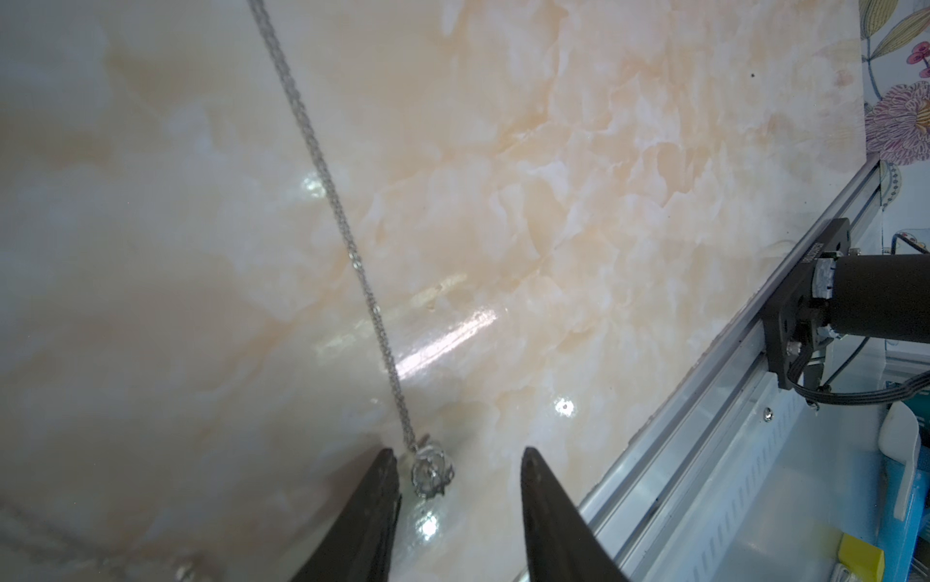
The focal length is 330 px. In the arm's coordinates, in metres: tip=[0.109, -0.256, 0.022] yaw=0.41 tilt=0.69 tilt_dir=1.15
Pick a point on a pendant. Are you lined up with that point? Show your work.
Pendant: at (431, 471)
Spot straight below the gripper: (439, 447)
Offset right in the picture ~ -0.003 m
Offset up in the picture ~ -0.006 m
Picture right, in the arm's axes = (cos(yaw), sin(yaw)) = (cos(0.41), sin(0.41)) = (0.917, 0.399)
Picture up, in the arm's axes = (-sin(yaw), cos(yaw)) = (-0.399, 0.917)
Move = offset right * picture right + offset up * picture up = -0.003 * (0.917, 0.399) + (-0.006) * (-0.399, 0.917) = (0.000, -0.007) m
Target = tip + move = (0.109, -0.256) + (0.000, -0.007) = (0.109, -0.263) m
Distance to move = sqrt(0.000**2 + (-0.007)**2) = 0.007 m
Lined up (within 0.02 m)? 0.007 < 0.02, so yes
